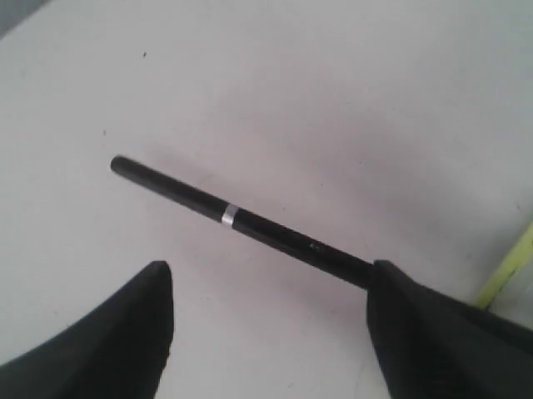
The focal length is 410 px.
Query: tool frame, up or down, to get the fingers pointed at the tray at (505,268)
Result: It's down in the gripper's frame.
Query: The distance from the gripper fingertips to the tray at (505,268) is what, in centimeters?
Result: 12.6 cm in a straight line.
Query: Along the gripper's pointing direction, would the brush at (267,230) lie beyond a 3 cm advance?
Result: yes
